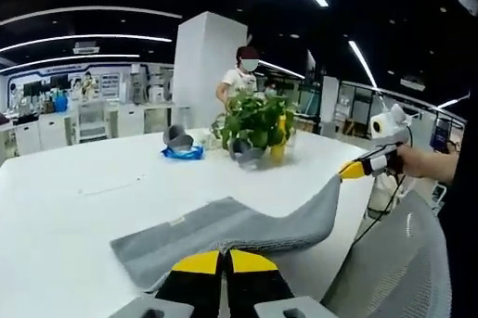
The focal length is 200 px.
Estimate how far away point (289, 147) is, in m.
0.901
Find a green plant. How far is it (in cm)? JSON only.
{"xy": [251, 119], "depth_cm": 80.6}
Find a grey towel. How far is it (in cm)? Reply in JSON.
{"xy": [223, 225], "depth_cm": 41.1}
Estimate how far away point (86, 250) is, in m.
0.277
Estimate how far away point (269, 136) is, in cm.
79.9
